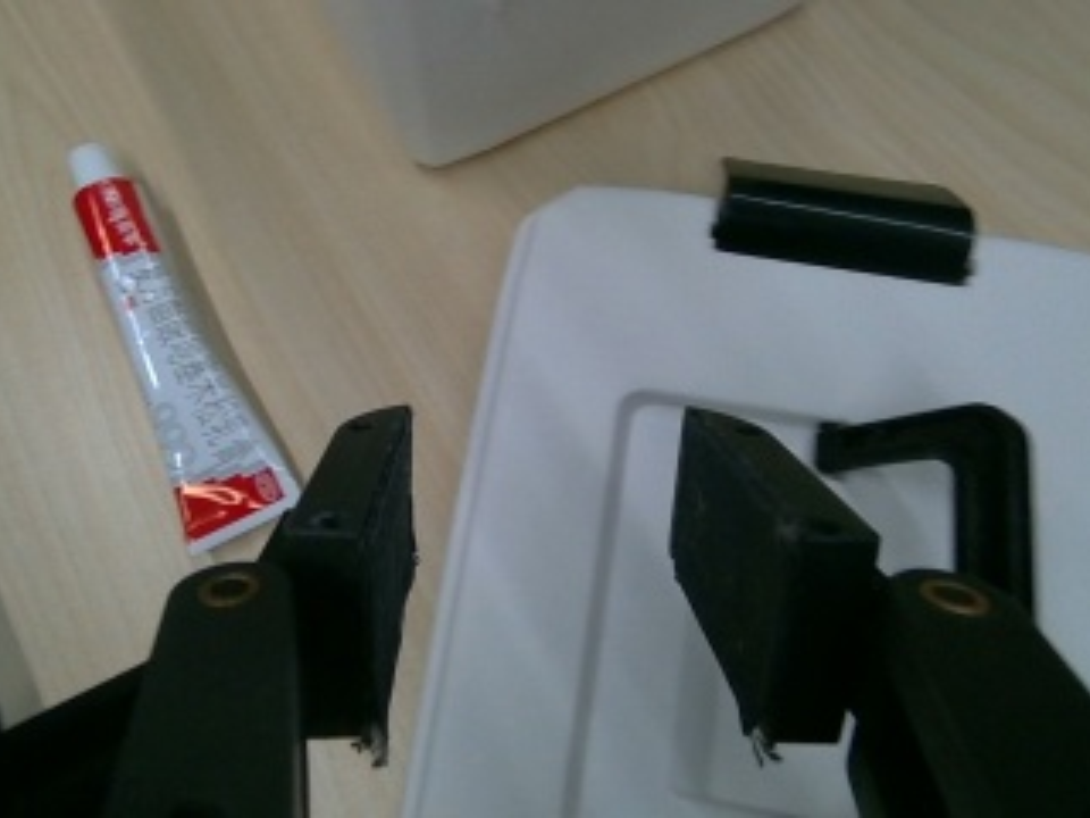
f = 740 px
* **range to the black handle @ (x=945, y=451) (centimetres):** 14.8
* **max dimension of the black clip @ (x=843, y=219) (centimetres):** 6.7
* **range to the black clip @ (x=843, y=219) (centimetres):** 19.8
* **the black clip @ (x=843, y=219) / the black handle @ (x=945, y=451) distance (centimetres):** 7.8
